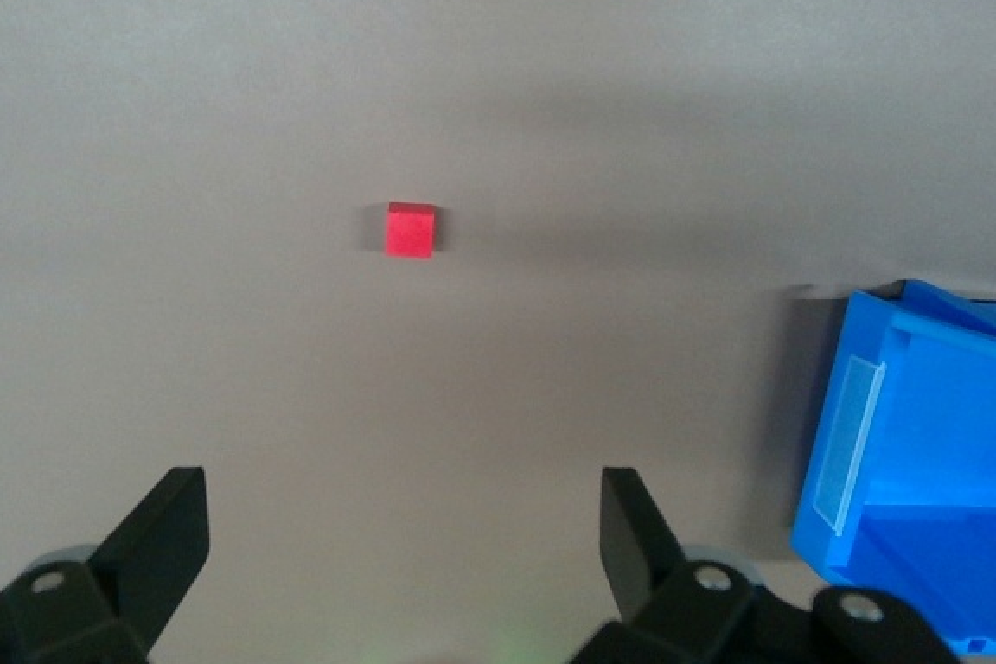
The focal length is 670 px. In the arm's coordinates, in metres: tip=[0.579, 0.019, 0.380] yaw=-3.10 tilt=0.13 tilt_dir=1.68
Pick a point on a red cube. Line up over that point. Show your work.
Red cube: at (410, 225)
Spot straight below the gripper: (429, 241)
Gap right in the picture ≈ -0.015 m
Gap up in the picture ≈ 0.012 m
Picture right, in the arm's axes = (cos(yaw), sin(yaw)) = (cos(-3.10), sin(-3.10)) = (-0.999, -0.042)
Picture up, in the arm's axes = (-sin(yaw), cos(yaw)) = (0.042, -0.999)
Move = gap right · picture right + gap up · picture up = -0.015 · (-0.999, -0.042) + 0.012 · (0.042, -0.999) = (0.015, -0.011) m
New position = tip + move = (0.579, 0.019) + (0.015, -0.011) = (0.594, 0.008) m
Length of the move = √(0.015² + (-0.011)²) = 0.019 m
Lined up to begin with (within 0.02 m)? 0.019 < 0.02, so yes
